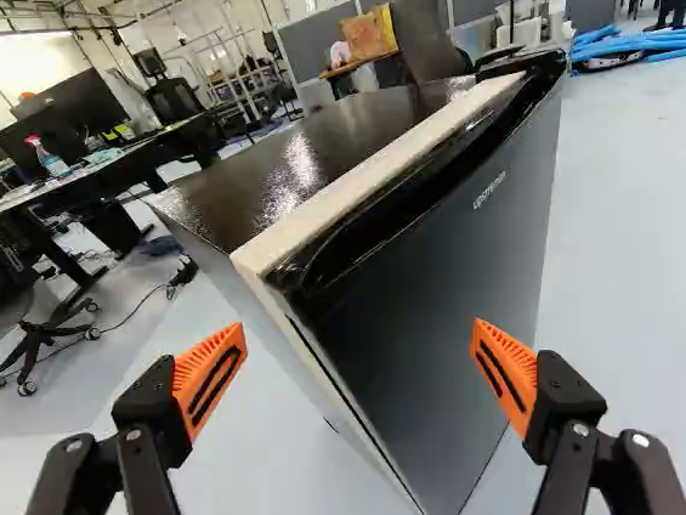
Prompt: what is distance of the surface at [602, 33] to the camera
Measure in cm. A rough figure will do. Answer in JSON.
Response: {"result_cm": 276}

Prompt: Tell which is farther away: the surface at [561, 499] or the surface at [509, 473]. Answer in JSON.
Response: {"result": "surface at [509, 473]"}

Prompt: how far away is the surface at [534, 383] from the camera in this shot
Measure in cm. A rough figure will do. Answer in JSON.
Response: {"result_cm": 12}

